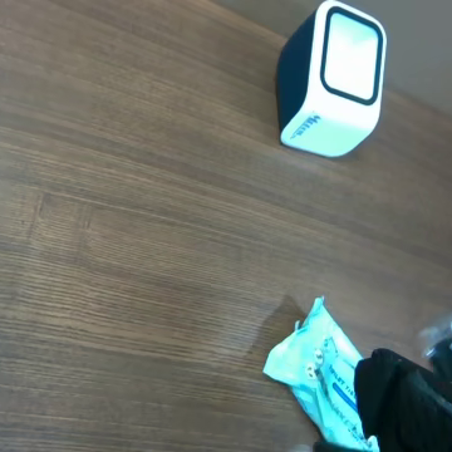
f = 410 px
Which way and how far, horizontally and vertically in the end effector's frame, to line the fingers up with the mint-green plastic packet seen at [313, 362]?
Right 4.5 in, then down 6.8 in.
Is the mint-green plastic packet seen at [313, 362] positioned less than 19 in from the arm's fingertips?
Yes.
